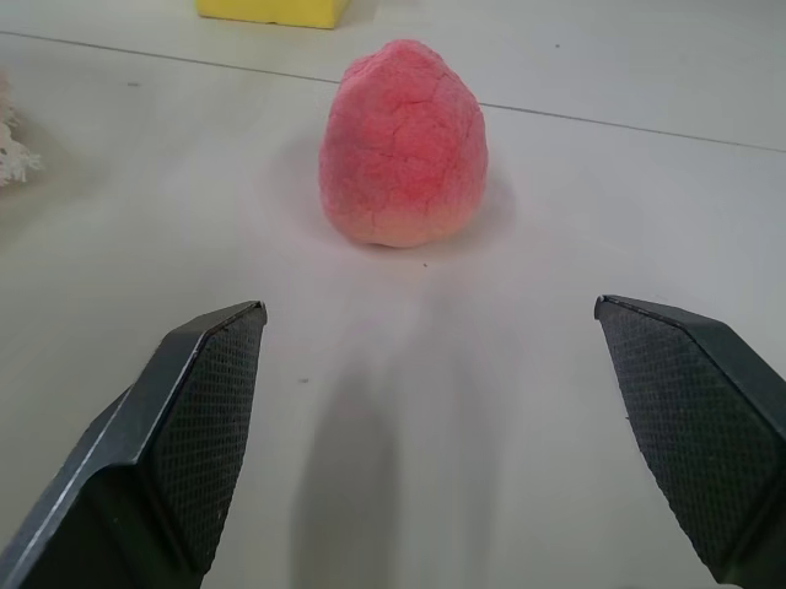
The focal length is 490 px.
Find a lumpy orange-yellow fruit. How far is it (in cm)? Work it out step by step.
Pixel: (402, 153)
Endpoints: (403, 41), (403, 246)
Size in pixels = 246 - 41 = 205 px
True size: about 6.4 cm
Depth = focal length * true size / size in pixels = 490 * 6.4 / 205 = 15.3 cm
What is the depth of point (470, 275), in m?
0.17
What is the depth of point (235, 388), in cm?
8.3
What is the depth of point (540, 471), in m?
0.12
